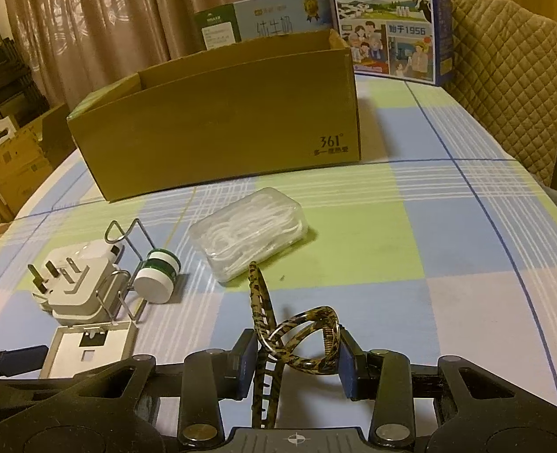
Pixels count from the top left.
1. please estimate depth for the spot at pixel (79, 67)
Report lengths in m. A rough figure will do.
~1.45 metres
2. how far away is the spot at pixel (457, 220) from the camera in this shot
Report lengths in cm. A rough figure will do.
~25 centimetres
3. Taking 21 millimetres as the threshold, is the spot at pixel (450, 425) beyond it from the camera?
yes
